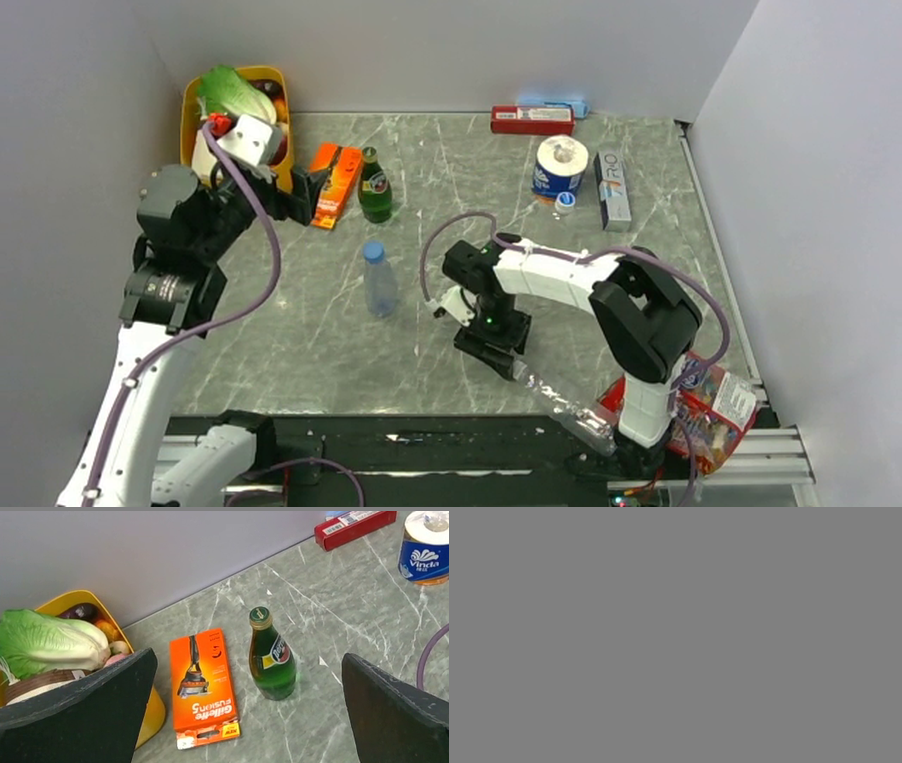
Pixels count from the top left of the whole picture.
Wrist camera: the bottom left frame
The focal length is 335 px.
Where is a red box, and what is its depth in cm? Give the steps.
Location: (355, 523)
Opposite edges: (351, 511), (362, 537)
Span in pixels = √((362 - 351)² + (537 - 511)²) = 28 px
Actual span ≈ 6.2 cm
Depth = focal length · actual span / span in pixels = 335 · 6.2 / 28 = 74.2 cm
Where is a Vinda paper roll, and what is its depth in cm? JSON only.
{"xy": [432, 544], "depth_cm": 56.2}
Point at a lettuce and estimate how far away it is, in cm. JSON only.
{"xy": [44, 644], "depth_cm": 48.8}
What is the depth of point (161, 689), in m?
0.588
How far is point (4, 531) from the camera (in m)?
0.496
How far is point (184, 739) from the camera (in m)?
0.510
